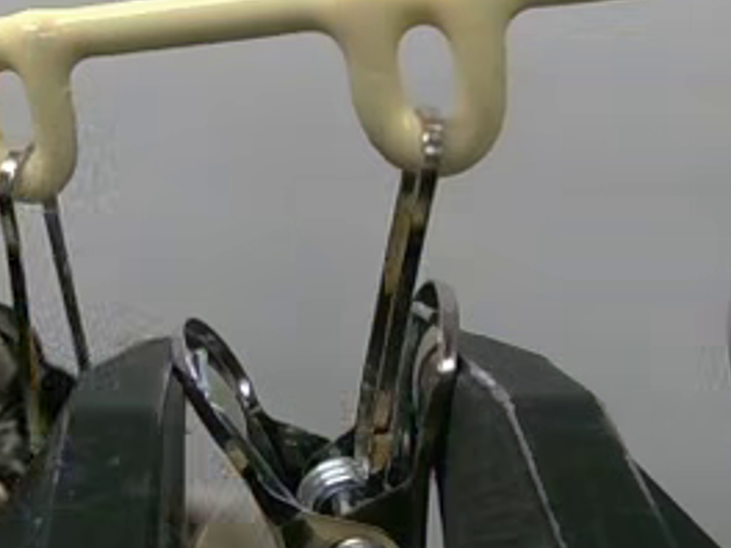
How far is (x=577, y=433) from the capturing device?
83 mm

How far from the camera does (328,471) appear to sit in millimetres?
108

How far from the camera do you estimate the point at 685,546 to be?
2.86 inches

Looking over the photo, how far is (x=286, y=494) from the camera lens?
10.9 cm

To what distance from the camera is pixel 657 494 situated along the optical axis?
7.7 centimetres

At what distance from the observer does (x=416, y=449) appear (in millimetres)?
102

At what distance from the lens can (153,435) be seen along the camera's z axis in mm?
79
